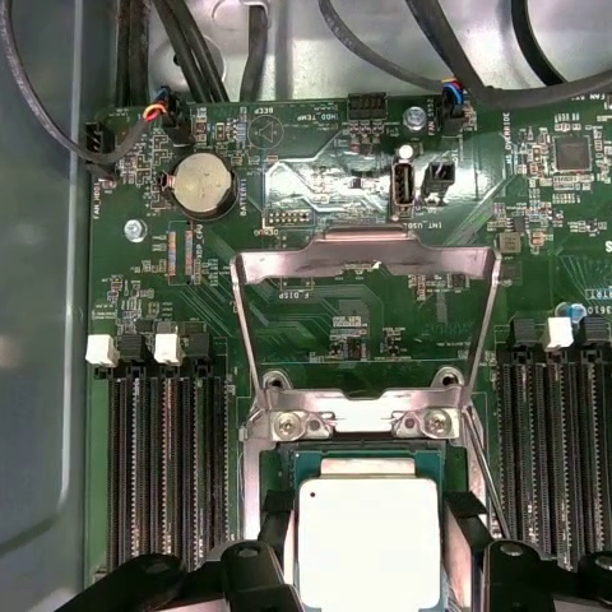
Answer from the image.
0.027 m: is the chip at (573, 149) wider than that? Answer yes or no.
no

